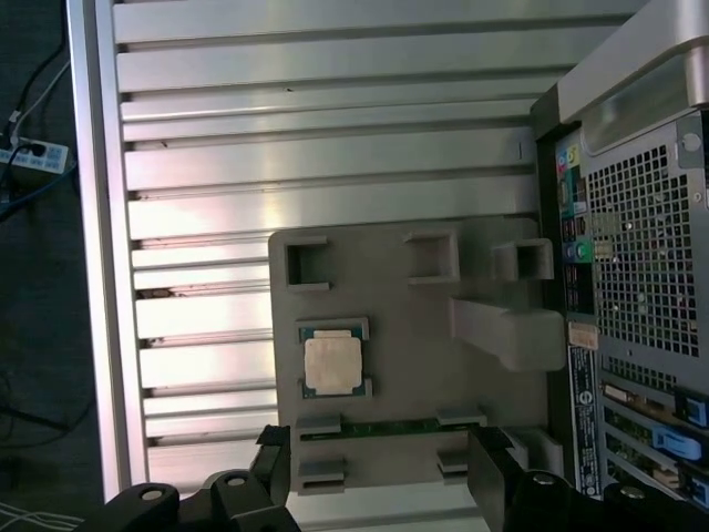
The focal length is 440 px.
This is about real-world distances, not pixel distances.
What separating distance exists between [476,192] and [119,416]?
34.1cm

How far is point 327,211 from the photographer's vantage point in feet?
1.158

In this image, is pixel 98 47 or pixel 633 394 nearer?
pixel 633 394

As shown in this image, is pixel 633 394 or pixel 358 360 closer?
pixel 633 394

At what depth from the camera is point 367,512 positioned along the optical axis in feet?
1.162

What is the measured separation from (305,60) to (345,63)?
0.032 m

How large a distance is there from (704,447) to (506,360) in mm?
105

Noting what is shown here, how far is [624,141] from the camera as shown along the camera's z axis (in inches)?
10.14

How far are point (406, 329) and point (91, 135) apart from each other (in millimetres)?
295

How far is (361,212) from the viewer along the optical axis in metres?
0.354

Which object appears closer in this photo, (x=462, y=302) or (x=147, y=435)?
(x=462, y=302)

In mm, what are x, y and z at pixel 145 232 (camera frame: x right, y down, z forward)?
(-167, -31, 349)

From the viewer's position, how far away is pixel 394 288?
0.349 meters

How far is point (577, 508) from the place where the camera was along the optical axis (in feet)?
0.310

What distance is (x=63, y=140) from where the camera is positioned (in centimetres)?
115.0

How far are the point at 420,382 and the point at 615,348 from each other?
0.140m

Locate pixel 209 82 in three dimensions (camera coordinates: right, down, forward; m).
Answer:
(-0.116, -0.152, 0.350)

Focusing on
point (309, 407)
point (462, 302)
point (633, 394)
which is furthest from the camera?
point (309, 407)

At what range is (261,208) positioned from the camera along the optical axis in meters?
0.352

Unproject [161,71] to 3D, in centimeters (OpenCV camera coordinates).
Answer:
(-15.5, -16.1, 34.9)

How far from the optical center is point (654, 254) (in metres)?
0.243

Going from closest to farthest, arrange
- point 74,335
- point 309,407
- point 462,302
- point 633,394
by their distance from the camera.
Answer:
point 633,394 < point 462,302 < point 309,407 < point 74,335

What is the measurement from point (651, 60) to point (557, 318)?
0.135 metres
